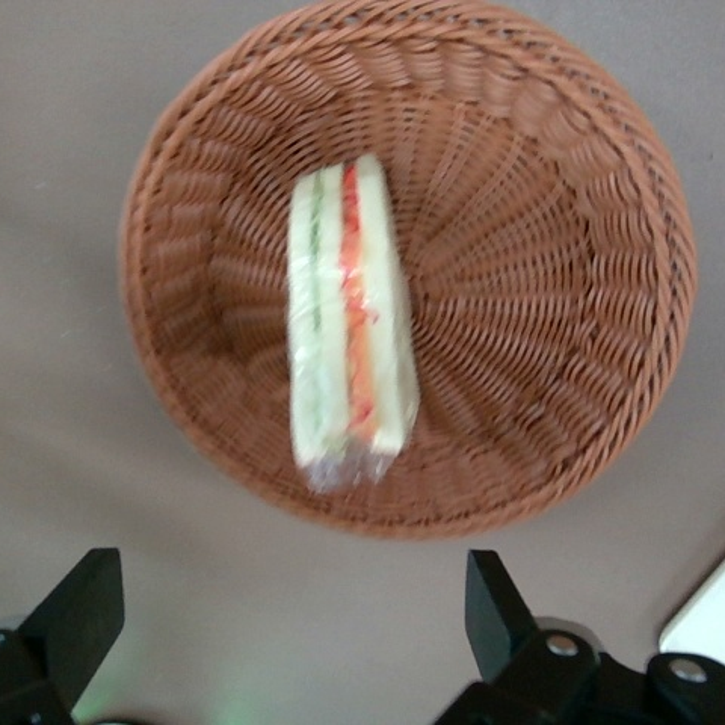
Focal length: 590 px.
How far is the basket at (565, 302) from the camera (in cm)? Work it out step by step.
True span ≈ 28.7 cm
Edge pixels: (123, 269), (694, 269)
Apparent span = 694 - 123 = 571 px
Depth = focal length * true span / apparent span = 590 * 28.7 / 571 = 29.7 cm
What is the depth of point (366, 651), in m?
0.495
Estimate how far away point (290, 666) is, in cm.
51.9
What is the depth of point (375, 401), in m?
0.258
